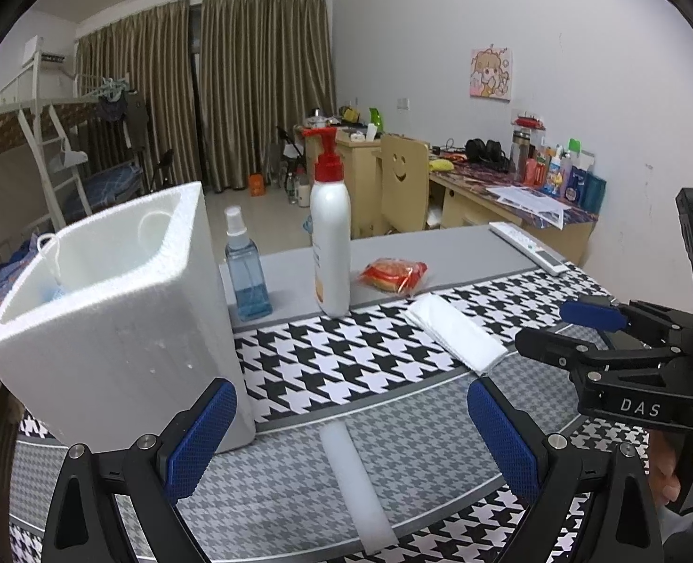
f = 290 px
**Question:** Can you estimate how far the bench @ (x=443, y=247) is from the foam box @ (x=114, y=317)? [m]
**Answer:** 0.460m.

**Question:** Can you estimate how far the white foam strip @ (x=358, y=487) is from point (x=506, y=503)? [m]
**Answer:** 0.116m.

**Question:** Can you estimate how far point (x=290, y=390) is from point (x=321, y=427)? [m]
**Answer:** 0.046m.

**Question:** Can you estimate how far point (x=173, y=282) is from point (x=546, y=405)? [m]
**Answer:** 0.311m.

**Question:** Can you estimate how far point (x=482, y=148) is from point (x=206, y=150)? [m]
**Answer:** 3.170m.

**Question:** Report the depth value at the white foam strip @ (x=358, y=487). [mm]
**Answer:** 168mm.

